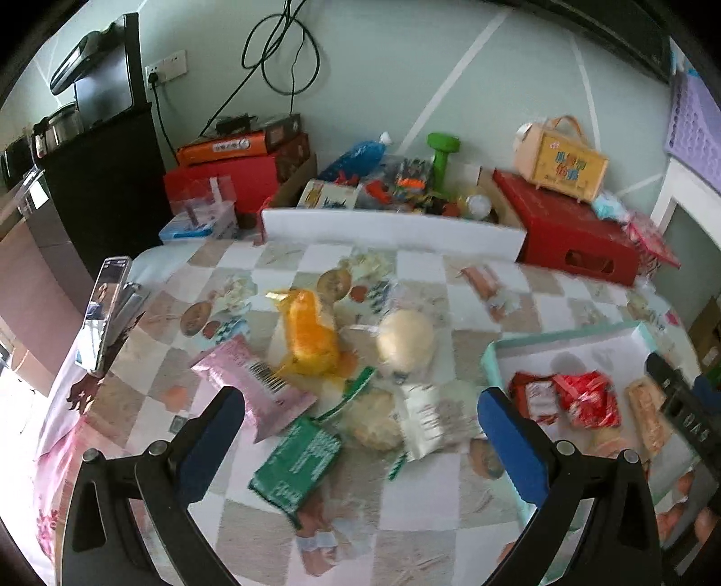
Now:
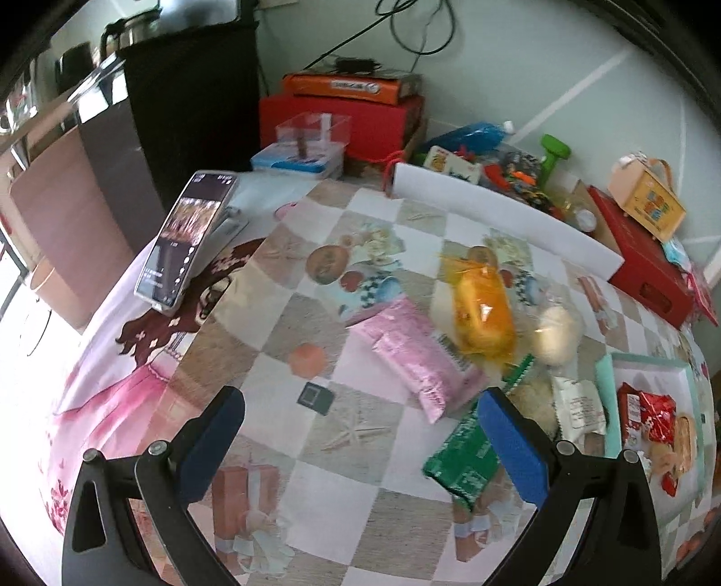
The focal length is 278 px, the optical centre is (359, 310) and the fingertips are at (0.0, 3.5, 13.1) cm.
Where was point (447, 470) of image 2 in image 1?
[262, 483]
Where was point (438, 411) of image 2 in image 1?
[255, 431]
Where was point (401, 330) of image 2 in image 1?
[219, 364]
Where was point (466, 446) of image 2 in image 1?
[278, 461]
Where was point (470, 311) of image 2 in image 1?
[292, 337]
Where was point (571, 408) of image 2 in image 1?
[421, 417]
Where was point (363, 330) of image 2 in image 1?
[198, 369]
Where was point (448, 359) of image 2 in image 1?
[259, 384]
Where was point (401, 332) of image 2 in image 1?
[219, 366]
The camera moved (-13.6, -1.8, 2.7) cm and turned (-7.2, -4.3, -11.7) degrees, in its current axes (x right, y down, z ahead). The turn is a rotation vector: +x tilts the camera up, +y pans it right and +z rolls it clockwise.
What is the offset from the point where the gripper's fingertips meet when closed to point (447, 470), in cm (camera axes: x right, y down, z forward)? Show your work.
In image 1: (262, 483)
Lens distortion: too large to triangulate
Estimated depth ~ 15.4 cm
Right of the camera ~ 5.8 cm
Down from the camera ~ 10.5 cm
From the fingertips = (right, down, depth) - fingertips = (5.8, 10.5, 15.4) - (0.0, 3.5, 13.1) = (5.8, 7.0, 2.3) cm
Would closing now pinch that exact spot? no
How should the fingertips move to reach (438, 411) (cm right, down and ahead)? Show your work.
In image 1: (255, 431)
Lens distortion: too large to triangulate
Estimated depth ~ 18.1 cm
Right of the camera ~ 5.6 cm
Down from the camera ~ 7.1 cm
From the fingertips = (right, down, depth) - fingertips = (5.6, 7.1, 18.1) - (0.0, 3.5, 13.1) = (5.6, 3.6, 5.0) cm
Would closing now pinch that exact spot? no
